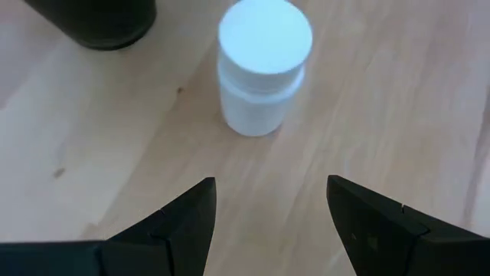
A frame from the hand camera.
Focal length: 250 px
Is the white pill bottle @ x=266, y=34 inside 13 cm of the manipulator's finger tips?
Yep.

